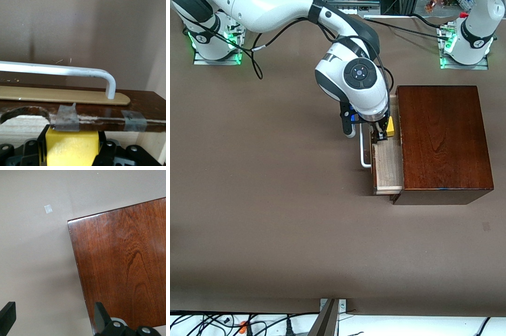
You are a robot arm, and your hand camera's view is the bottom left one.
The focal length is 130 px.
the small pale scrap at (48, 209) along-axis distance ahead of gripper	0.382 metres
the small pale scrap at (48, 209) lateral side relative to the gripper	left
